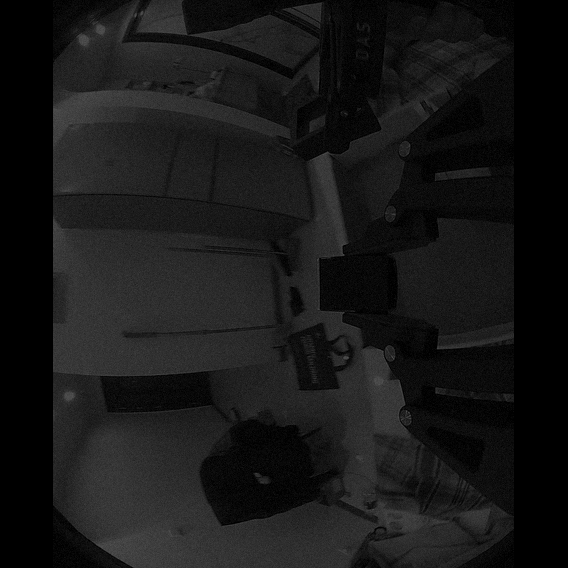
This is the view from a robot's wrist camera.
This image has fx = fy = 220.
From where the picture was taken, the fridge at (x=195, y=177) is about 971 millimeters away.
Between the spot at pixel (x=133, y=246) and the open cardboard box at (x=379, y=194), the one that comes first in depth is the open cardboard box at (x=379, y=194).
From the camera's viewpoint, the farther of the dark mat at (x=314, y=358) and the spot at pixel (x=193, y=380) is the spot at pixel (x=193, y=380).
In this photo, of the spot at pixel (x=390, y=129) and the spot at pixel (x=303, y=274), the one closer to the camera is the spot at pixel (x=390, y=129).
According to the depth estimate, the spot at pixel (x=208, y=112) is 1128 millimeters from the camera.
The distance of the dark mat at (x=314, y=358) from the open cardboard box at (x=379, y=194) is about 1310 millimeters.
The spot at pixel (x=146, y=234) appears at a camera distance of 1190 millimeters.
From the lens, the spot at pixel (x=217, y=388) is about 3243 millimeters away.
